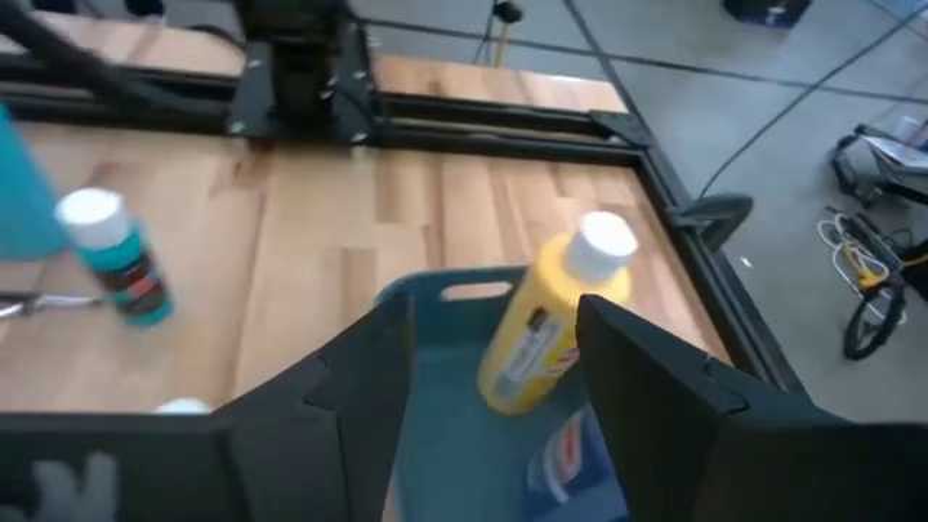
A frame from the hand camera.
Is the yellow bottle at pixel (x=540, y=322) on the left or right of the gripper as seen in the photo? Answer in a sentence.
To reach the yellow bottle at pixel (x=540, y=322), the hand has to go right.

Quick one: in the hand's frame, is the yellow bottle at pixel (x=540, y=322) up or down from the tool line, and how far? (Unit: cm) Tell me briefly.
Shift 5.7 centimetres down.

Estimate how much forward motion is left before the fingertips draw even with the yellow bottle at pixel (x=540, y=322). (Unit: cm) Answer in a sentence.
Ignoring sideways offset, the yellow bottle at pixel (x=540, y=322) is ahead of the fingertips along the approach axis by 11.9 centimetres.

